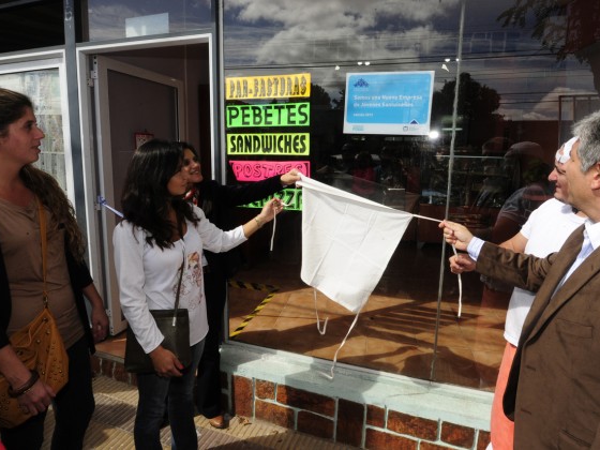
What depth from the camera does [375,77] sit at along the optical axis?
2801 mm

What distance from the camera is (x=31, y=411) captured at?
1.64 m

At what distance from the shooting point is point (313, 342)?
11.7ft

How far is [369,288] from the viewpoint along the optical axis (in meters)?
2.37

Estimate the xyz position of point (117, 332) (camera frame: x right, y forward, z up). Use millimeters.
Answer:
(-1773, 3875, -1048)

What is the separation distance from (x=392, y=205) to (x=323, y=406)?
1667 millimetres

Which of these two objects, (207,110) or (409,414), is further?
(207,110)

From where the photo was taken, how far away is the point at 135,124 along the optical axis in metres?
4.04

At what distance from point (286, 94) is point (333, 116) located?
1.30 feet

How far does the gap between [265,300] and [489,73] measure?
10.9ft

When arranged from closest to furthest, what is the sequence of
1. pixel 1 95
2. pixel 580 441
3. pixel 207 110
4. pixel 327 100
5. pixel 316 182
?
pixel 580 441
pixel 1 95
pixel 316 182
pixel 327 100
pixel 207 110

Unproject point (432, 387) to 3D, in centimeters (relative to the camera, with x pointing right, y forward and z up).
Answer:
(93, 272, -114)

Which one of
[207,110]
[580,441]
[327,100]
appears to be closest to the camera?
[580,441]

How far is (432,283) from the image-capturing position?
4.40 meters

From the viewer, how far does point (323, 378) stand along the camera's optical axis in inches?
112

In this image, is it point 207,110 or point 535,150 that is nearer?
point 535,150

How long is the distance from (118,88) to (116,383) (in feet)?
8.84

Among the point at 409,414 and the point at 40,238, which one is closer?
the point at 40,238

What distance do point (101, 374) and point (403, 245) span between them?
125 inches

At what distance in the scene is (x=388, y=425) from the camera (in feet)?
8.46

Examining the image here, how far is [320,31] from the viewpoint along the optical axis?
3.16 meters

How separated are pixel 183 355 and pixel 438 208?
90.4 inches

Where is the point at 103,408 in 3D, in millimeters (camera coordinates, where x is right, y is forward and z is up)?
(-1540, 3129, -1442)
